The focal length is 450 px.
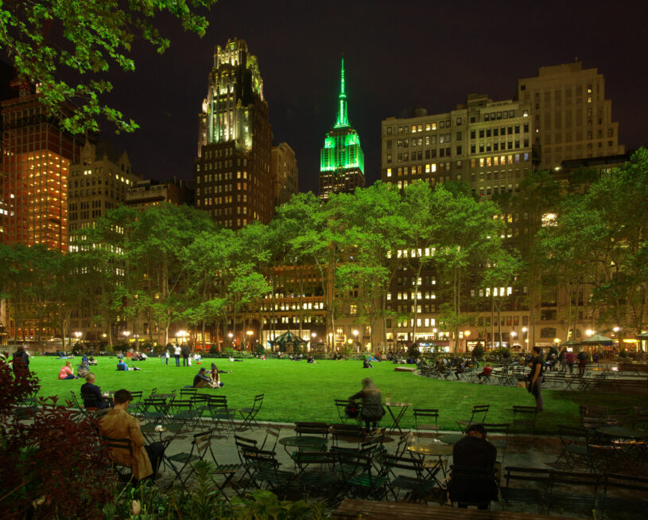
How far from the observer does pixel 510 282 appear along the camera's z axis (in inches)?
2621

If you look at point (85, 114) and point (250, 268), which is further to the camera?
point (250, 268)

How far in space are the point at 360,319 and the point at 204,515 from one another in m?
52.3

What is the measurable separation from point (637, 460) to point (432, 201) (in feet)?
152

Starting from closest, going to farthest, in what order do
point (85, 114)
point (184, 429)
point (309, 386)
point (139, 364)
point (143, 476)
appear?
point (143, 476), point (85, 114), point (184, 429), point (309, 386), point (139, 364)

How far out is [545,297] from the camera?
72500 mm

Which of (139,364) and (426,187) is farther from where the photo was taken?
(426,187)

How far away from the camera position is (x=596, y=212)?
43312 mm

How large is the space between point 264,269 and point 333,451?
6102cm

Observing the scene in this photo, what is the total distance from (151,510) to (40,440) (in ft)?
5.85

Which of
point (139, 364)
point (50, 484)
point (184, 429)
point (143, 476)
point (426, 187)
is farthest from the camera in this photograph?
point (426, 187)

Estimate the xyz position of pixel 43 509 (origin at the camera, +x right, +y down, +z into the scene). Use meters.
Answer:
(-2.68, 2.38, 4.32)

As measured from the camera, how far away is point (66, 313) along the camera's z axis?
72.0m

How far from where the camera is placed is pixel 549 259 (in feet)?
148

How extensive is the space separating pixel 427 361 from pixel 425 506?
38.4 meters

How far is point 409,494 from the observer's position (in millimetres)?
7277

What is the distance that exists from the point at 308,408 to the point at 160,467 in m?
7.67

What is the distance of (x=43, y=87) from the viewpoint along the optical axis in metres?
8.76

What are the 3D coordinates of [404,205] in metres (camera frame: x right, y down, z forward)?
(9.39, -6.42, 52.91)

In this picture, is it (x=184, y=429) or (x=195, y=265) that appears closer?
(x=184, y=429)

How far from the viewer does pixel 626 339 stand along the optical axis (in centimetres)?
4812

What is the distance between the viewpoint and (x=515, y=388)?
77.8 ft

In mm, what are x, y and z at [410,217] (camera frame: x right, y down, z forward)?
(10318, -5017, 53844)
